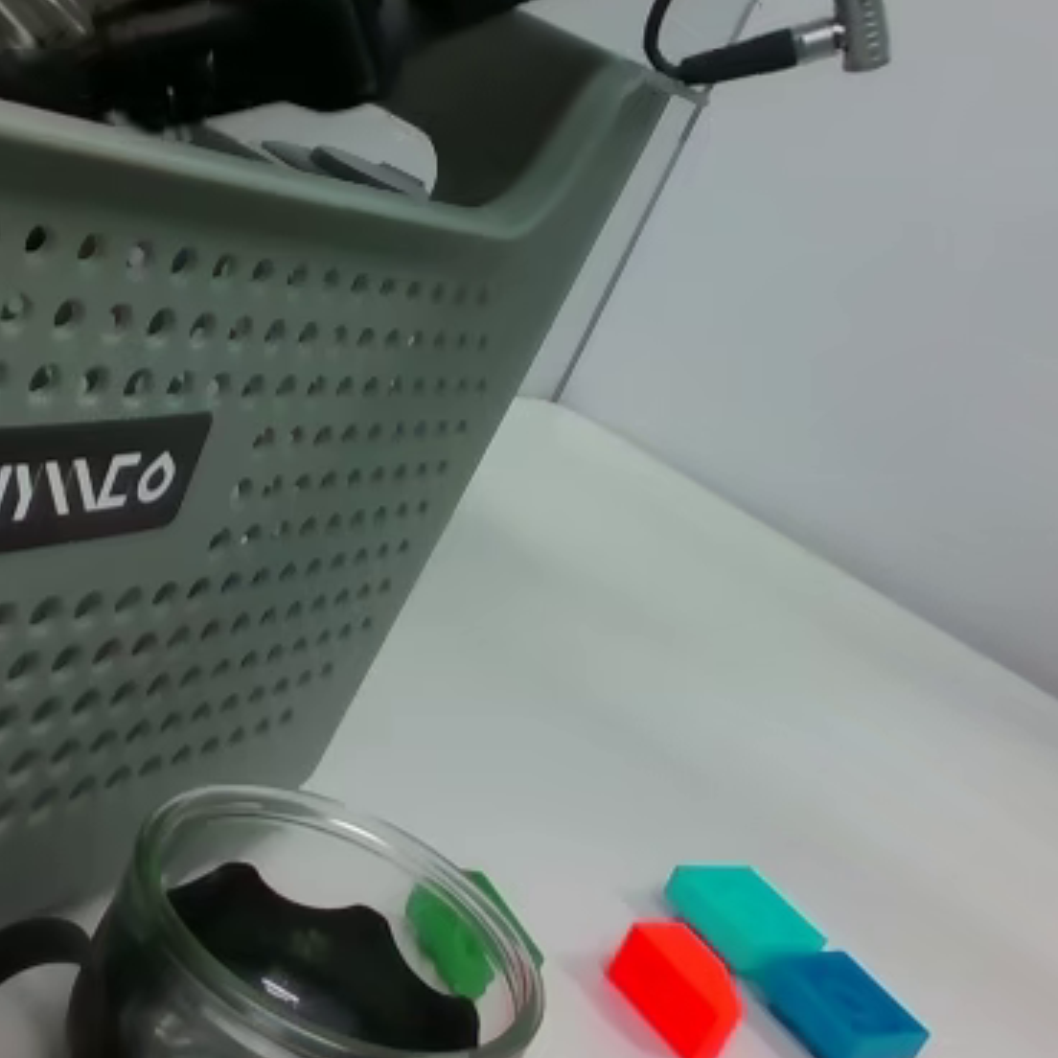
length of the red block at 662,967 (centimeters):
3.2
